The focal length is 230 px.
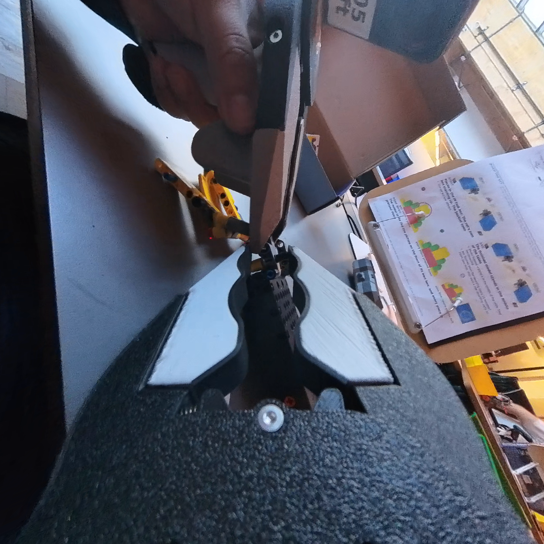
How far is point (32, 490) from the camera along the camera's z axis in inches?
3.30

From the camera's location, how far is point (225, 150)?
0.426ft

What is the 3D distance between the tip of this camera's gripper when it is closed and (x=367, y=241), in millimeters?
598

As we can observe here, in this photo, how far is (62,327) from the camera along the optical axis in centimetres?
9.9

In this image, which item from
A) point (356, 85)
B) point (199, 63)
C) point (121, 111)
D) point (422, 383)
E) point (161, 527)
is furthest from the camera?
point (356, 85)

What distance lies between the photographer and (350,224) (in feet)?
1.987

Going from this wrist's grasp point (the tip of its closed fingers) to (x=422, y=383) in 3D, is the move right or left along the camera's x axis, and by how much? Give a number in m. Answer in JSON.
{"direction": "right", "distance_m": 0.042}

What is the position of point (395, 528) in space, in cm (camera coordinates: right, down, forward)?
(2.0, 4.2, 3.8)

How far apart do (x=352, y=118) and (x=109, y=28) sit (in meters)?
0.471

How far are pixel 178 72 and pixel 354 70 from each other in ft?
1.746

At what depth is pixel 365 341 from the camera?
75 millimetres

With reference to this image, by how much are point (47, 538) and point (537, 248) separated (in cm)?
61.9

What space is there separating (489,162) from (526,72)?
22.243 feet

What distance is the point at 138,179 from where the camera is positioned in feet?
0.509

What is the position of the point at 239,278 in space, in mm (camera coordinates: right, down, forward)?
(-15, 3, 104)

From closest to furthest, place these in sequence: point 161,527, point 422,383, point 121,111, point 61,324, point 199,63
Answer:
point 161,527, point 422,383, point 61,324, point 199,63, point 121,111

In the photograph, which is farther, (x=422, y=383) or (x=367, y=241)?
(x=367, y=241)

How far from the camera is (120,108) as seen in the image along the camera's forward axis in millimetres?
165

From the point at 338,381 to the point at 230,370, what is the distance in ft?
0.104

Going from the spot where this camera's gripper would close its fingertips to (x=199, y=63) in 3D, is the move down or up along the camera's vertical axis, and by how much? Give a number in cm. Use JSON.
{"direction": "up", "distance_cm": 10.6}

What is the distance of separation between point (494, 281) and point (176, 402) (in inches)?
20.90

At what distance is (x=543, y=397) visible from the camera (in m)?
3.938

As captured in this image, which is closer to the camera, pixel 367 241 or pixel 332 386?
pixel 332 386

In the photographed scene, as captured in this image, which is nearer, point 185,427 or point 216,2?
point 185,427

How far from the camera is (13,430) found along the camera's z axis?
8.7 centimetres

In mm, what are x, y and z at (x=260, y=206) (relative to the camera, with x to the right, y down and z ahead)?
(-6, -35, 124)

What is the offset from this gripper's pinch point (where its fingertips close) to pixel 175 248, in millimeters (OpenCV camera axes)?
(-66, -2, 5)
